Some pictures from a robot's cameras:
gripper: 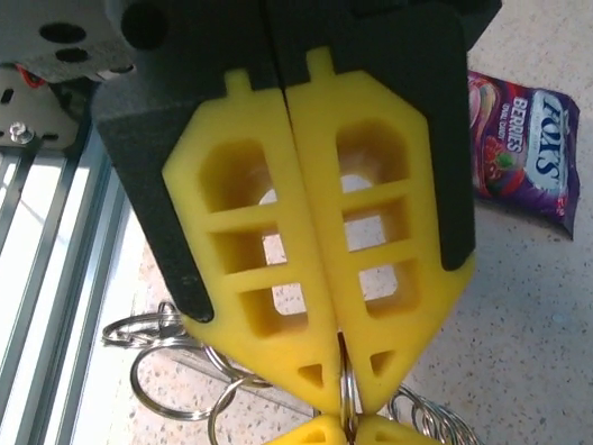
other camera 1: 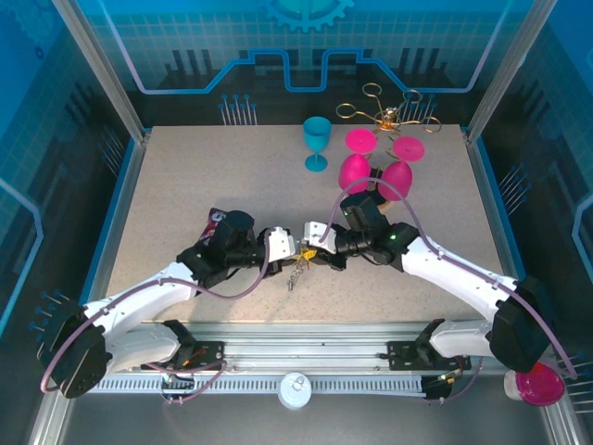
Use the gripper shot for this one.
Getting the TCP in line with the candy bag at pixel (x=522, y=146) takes 0.13 meters to the right and 0.01 meters up.
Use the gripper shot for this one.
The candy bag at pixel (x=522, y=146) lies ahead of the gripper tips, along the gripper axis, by 0.27 meters.
